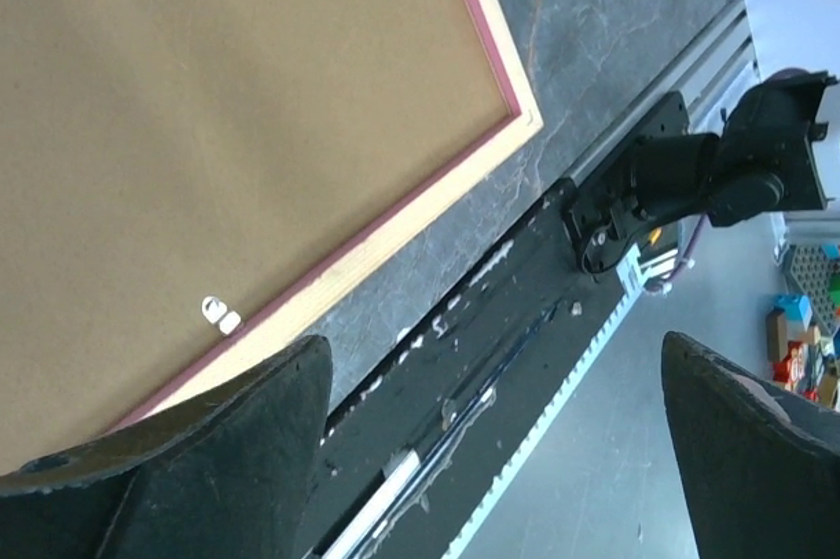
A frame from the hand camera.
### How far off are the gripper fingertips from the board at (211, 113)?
167mm

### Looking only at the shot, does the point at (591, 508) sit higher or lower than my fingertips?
lower

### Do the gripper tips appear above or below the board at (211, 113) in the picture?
below

